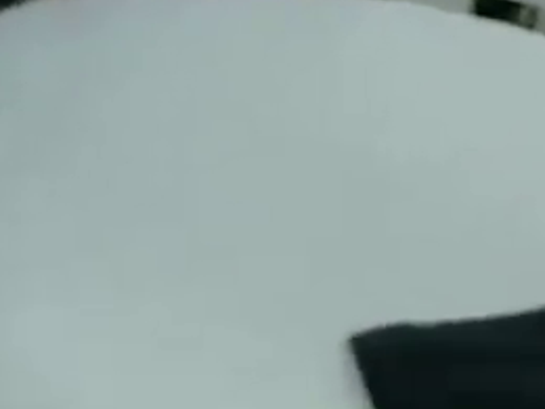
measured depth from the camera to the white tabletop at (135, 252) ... 19.4 centimeters.
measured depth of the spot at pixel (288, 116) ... 31.0 centimeters.
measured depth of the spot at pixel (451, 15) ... 77.0 centimeters.
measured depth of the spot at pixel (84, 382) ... 13.9 centimeters.
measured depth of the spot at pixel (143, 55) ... 46.4 centimeters.
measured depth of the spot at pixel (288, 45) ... 47.9 centimeters.
